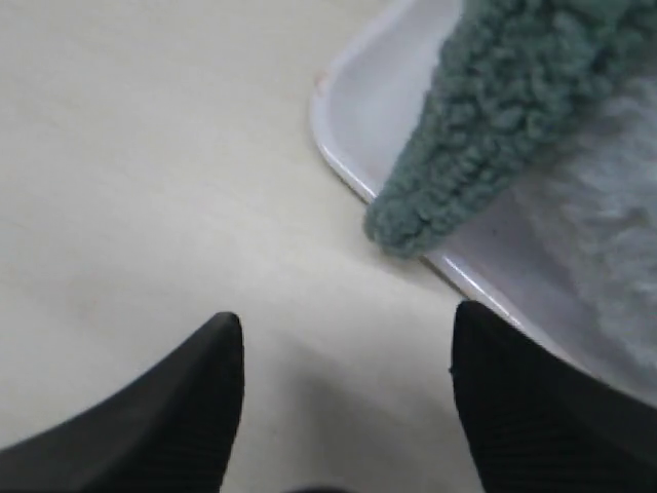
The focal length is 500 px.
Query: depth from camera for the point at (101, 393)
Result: Close to 17.4 cm.
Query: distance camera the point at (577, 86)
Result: 8.1 cm from the camera.
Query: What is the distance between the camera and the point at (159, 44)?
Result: Around 20.7 cm.
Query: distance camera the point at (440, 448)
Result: About 15.8 cm.
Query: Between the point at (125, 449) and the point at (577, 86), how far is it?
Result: The distance is about 8.3 cm.
